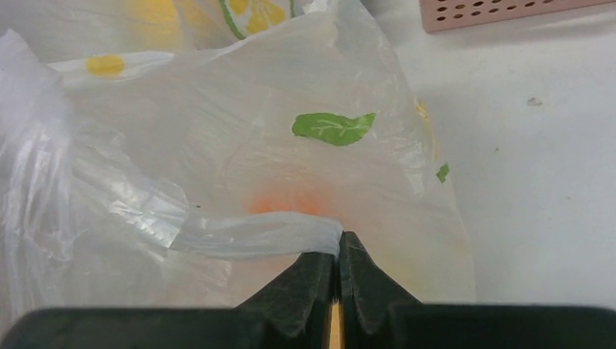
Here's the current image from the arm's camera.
(1) Looking from the camera, how much further away is the point at <517, 225> than the point at <363, 270>? Answer in inches.
Solution: 8.7
(2) Distance to the point at <568, 163> exceeds distance to the point at <345, 253> by how much? Answer in inches.
Solution: 8.2
(3) Estimate the camera's range to the point at <555, 27>. Answer in inches.
Solution: 13.7
(4) Can you tell how far the point at <515, 18> is from the camera? Answer in inches.
Solution: 14.1
(5) Tell me how far into the scene the point at <438, 35> sits, measured from the camera. Answer in inches.
Solution: 14.8
